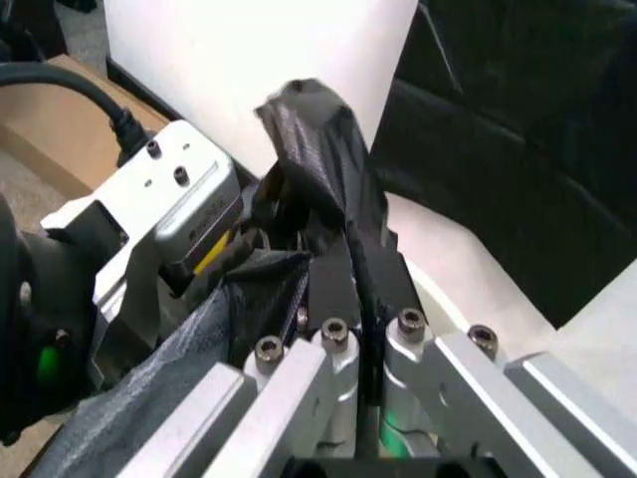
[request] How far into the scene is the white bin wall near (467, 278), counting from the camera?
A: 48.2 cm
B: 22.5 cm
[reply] A
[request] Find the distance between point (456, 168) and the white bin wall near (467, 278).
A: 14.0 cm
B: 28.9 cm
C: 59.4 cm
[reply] A
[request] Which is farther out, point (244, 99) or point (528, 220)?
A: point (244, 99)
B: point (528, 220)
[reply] A
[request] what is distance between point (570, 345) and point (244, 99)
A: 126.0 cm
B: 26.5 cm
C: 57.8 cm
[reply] C
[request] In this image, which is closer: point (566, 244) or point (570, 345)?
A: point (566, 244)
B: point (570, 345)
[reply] A
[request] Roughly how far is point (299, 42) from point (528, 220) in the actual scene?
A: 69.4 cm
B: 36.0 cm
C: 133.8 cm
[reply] B
